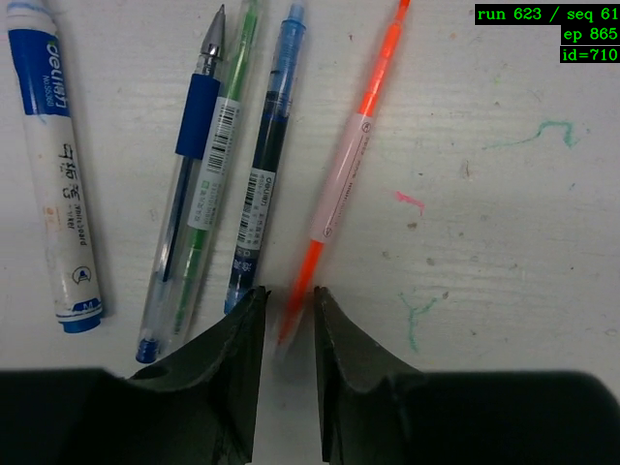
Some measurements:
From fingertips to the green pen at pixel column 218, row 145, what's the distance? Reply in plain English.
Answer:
From the end effector fingertips to the green pen at pixel column 218, row 145 it is 6 cm.
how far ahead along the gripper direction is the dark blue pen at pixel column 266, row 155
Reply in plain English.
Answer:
The gripper's remaining advance to be level with the dark blue pen at pixel column 266, row 155 is 3 cm.
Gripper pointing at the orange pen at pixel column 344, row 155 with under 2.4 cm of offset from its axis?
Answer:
No.
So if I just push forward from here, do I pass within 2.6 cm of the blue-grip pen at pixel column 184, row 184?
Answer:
No.
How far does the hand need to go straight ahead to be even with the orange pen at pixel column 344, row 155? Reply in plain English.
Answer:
The orange pen at pixel column 344, row 155 lies ahead of the gripper tips, along the gripper axis, by 4 cm.
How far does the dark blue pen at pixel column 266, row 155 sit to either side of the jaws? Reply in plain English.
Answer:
Relative to the jaws, the side-to-side position of the dark blue pen at pixel column 266, row 155 is 1 cm left.
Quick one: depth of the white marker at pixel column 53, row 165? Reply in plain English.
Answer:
The white marker at pixel column 53, row 165 sits 13 cm from the camera.
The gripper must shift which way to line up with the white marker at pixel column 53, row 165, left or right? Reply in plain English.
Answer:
Compared with the jaws, the white marker at pixel column 53, row 165 is off to the left.
